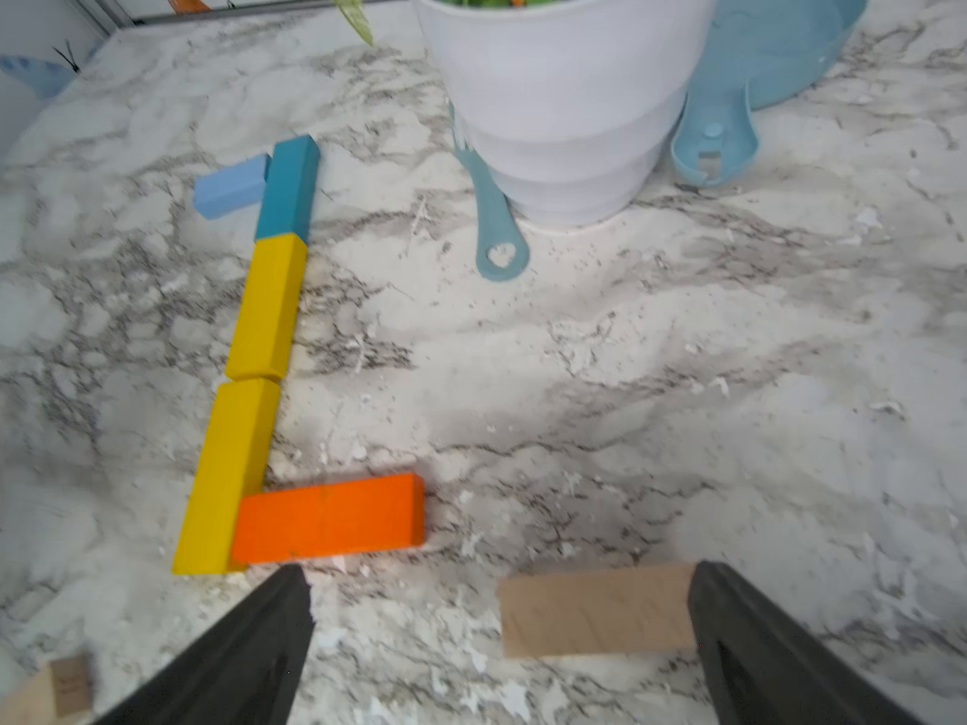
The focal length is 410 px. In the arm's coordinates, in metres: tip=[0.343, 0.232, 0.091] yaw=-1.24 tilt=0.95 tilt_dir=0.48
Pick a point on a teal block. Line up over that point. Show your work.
Teal block: pixel (285, 215)
Where the gripper would land: (530, 588)
Error right in the picture ≈ -0.157 m
Error up in the picture ≈ 0.203 m
Picture right, in the arm's axes = (cos(yaw), sin(yaw)) = (cos(-1.24), sin(-1.24)) = (0.325, -0.946)
Picture up, in the arm's axes = (-sin(yaw), cos(yaw)) = (0.946, 0.325)
Move = error right * picture right + error up * picture up = -0.157 * (0.325, -0.946) + 0.203 * (0.946, 0.325) = (0.141, 0.214) m
Goal = tip + move = (0.343, 0.232) + (0.141, 0.214) = (0.484, 0.446) m
Distance to move = sqrt(0.141^2 + 0.214^2) = 0.256 m
Lined up to begin with (within 0.02 m)? 0.256 >= 0.02, so no
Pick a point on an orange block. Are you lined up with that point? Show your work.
Orange block: pixel (353, 517)
Where the gripper would land: (530, 588)
Error right in the picture ≈ -0.077 m
Error up in the picture ≈ 0.024 m
Picture right, in the arm's axes = (cos(yaw), sin(yaw)) = (cos(-1.24), sin(-1.24)) = (0.325, -0.946)
Picture up, in the arm's axes = (-sin(yaw), cos(yaw)) = (0.946, 0.325)
Move = error right * picture right + error up * picture up = -0.077 * (0.325, -0.946) + 0.024 * (0.946, 0.325) = (-0.002, 0.081) m
Goal = tip + move = (0.343, 0.232) + (-0.002, 0.081) = (0.341, 0.313) m
Distance to move = sqrt((-0.002)^2 + 0.081^2) = 0.081 m
Lined up (within 0.02 m)? 0.081 >= 0.02, so no
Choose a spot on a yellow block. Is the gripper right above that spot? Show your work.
Yellow block: pixel (232, 459)
Where the gripper would land: (530, 588)
Error right in the picture ≈ -0.150 m
Error up in the picture ≈ 0.052 m
Picture right, in the arm's axes = (cos(yaw), sin(yaw)) = (cos(-1.24), sin(-1.24)) = (0.325, -0.946)
Picture up, in the arm's axes = (-sin(yaw), cos(yaw)) = (0.946, 0.325)
Move = error right * picture right + error up * picture up = -0.150 * (0.325, -0.946) + 0.052 * (0.946, 0.325) = (0.000, 0.159) m
Goal = tip + move = (0.343, 0.232) + (0.000, 0.159) = (0.343, 0.391) m
Distance to move = sqrt(0.000^2 + 0.159^2) = 0.159 m
Lined up (within 0.02 m)? 0.159 >= 0.02, so no
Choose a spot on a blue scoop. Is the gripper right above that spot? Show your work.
Blue scoop: pixel (773, 41)
Where the gripper would land: (530, 588)
Error right in the picture ≈ 0.160 m
Error up in the picture ≈ 0.282 m
Picture right, in the arm's axes = (cos(yaw), sin(yaw)) = (cos(-1.24), sin(-1.24)) = (0.325, -0.946)
Picture up, in the arm's axes = (-sin(yaw), cos(yaw)) = (0.946, 0.325)
Move = error right * picture right + error up * picture up = 0.160 * (0.325, -0.946) + 0.282 * (0.946, 0.325) = (0.319, -0.060) m
Goal = tip + move = (0.343, 0.232) + (0.319, -0.060) = (0.662, 0.172) m
Distance to move = sqrt(0.319^2 + (-0.060)^2) = 0.325 m
Lined up (within 0.02 m)? 0.325 >= 0.02, so no
